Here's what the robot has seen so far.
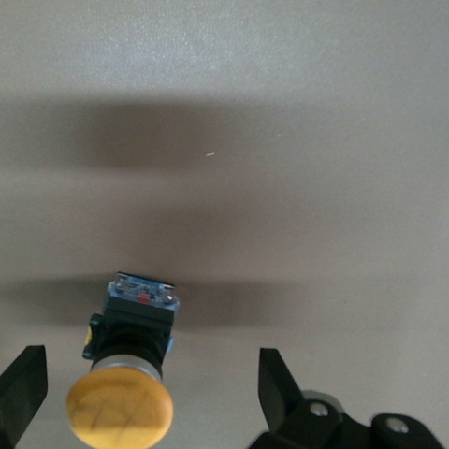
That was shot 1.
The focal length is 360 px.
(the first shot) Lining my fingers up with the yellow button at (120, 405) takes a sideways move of 1.1cm left.
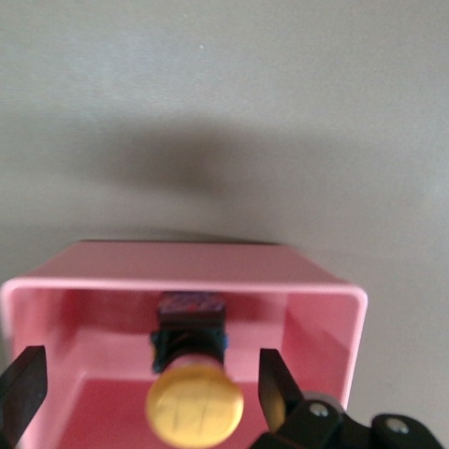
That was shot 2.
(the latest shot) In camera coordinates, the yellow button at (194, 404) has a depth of 14.3cm.
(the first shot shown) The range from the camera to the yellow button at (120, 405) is 12.7cm.
